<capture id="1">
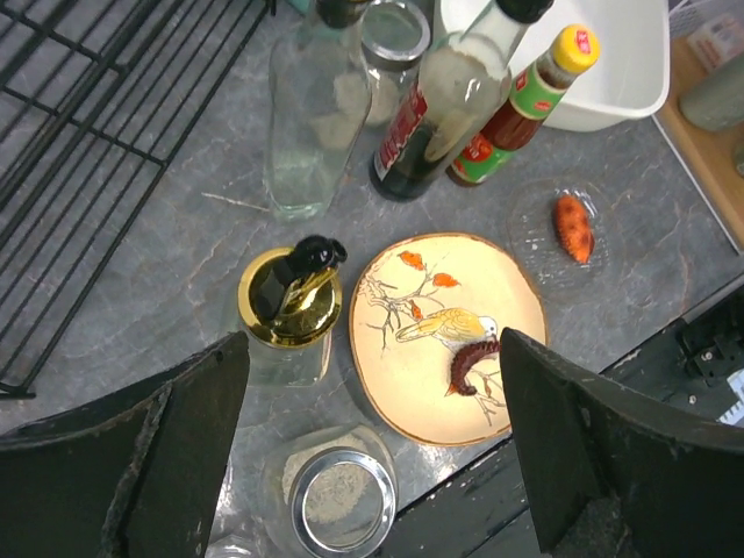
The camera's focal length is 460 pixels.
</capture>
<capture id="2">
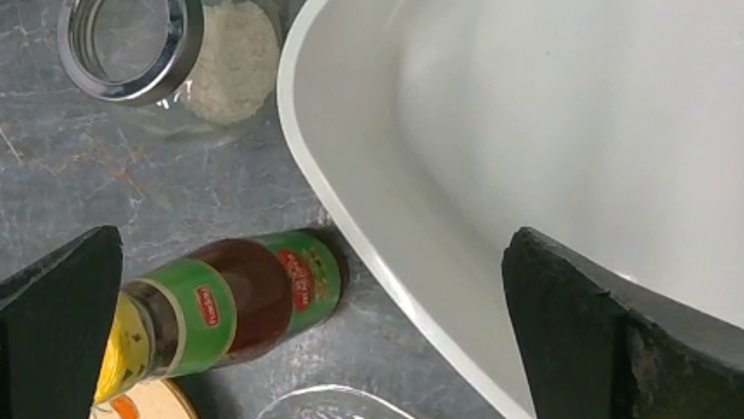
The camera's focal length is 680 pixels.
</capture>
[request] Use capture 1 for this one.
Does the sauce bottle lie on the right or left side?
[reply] right
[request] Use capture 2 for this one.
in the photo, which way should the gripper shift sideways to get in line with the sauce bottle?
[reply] left
